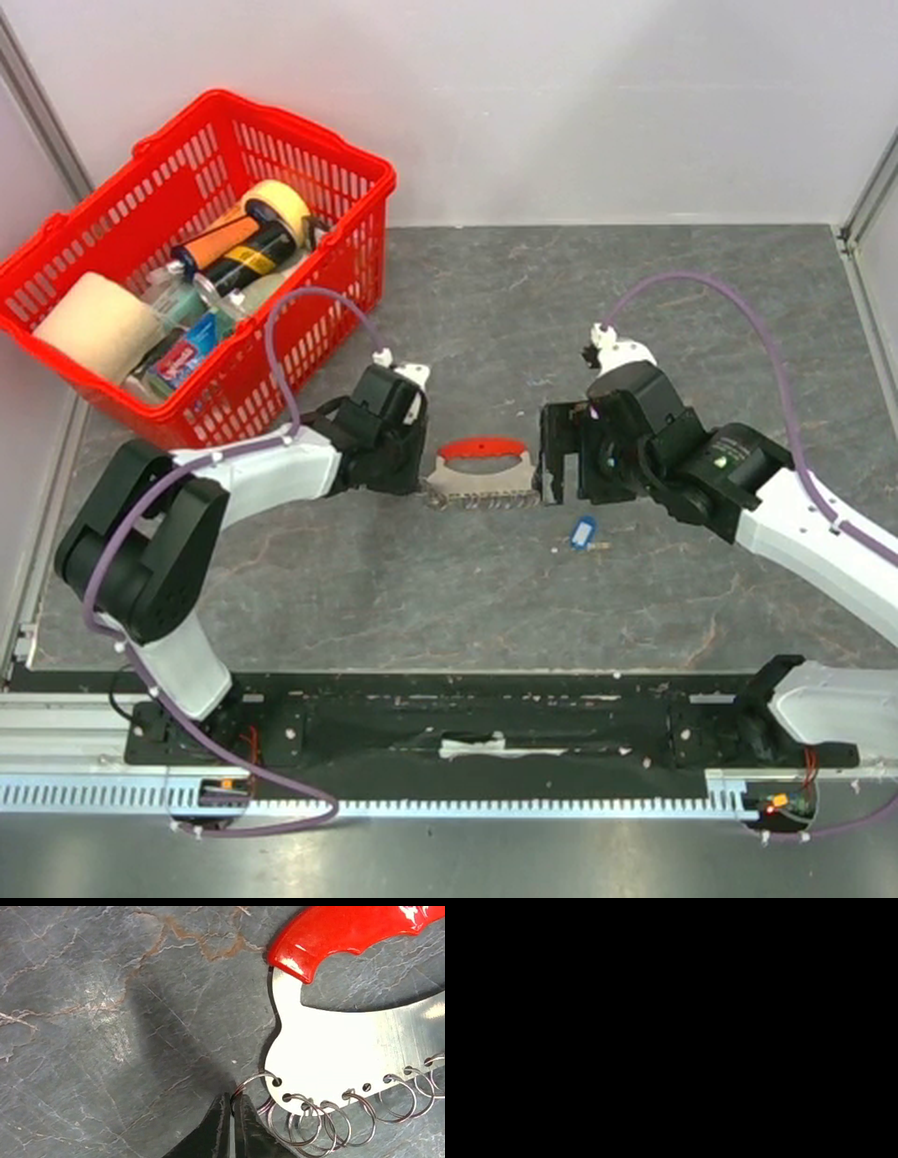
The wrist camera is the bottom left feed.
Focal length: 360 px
Find the depth of pixel [225, 958].
(A) 58cm
(B) 29cm
(C) 14cm
(C)
In three-dimensional space, how far apart are the table located at [27, 982] and pixel [253, 928]?
(A) 15cm
(B) 5cm
(C) 8cm
(C)
Straight-line distance, pixel [393, 1015] to pixel [86, 917]?
(A) 24cm
(B) 13cm
(B)
I need to know which is nearer the camera, pixel [426, 1003] or pixel [86, 917].
(A) pixel [426, 1003]
(B) pixel [86, 917]
(B)
Camera distance of the table located at [27, 982]?
(A) 23cm
(B) 39cm
(C) 13cm
(D) 8cm
(C)
Measure pixel [426, 1003] to pixel [319, 940], straight line.
(A) 8cm
(B) 11cm
(C) 6cm
(C)
